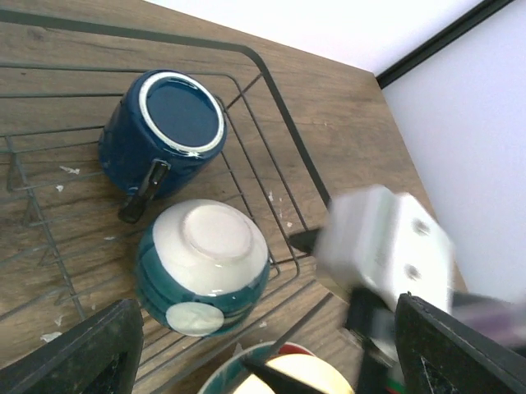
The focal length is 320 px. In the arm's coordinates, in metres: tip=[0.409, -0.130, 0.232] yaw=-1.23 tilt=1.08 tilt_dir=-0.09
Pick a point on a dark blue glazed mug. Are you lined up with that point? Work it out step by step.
Dark blue glazed mug: pixel (164, 130)
Spot straight below the gripper: (95, 352)
Error right in the image ≈ -0.008 m (measured parallel to the ground, though from here the point appears right of the landing spot)
Error up in the image ≈ 0.141 m
Image right, in the arm's axes = (cos(yaw), sin(yaw)) = (cos(-1.23), sin(-1.23)) = (0.334, -0.942)
Image up, in the arm's axes = (-sin(yaw), cos(yaw)) = (0.942, 0.334)
Move = error right * image right + error up * image up = -0.008 * (0.334, -0.942) + 0.141 * (0.942, 0.334) = (0.130, 0.055) m
Goal = tip + move = (0.409, -0.130) + (0.130, 0.055) = (0.539, -0.075) m
Length of the move = sqrt(0.130^2 + 0.055^2) = 0.141 m
Lined up (within 0.02 m)? 0.141 >= 0.02, so no
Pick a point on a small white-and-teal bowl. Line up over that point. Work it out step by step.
Small white-and-teal bowl: pixel (204, 267)
Spot straight below the gripper: (95, 352)
Error right in the image ≈ 0.040 m
Error up in the image ≈ 0.052 m
Image right, in the arm's axes = (cos(yaw), sin(yaw)) = (cos(-1.23), sin(-1.23)) = (0.334, -0.942)
Image up, in the arm's axes = (-sin(yaw), cos(yaw)) = (0.942, 0.334)
Move = error right * image right + error up * image up = 0.040 * (0.334, -0.942) + 0.052 * (0.942, 0.334) = (0.062, -0.020) m
Goal = tip + move = (0.409, -0.130) + (0.062, -0.020) = (0.471, -0.150) m
Length of the move = sqrt(0.062^2 + (-0.020)^2) = 0.065 m
Lined up already (within 0.02 m)? 0.065 >= 0.02, so no
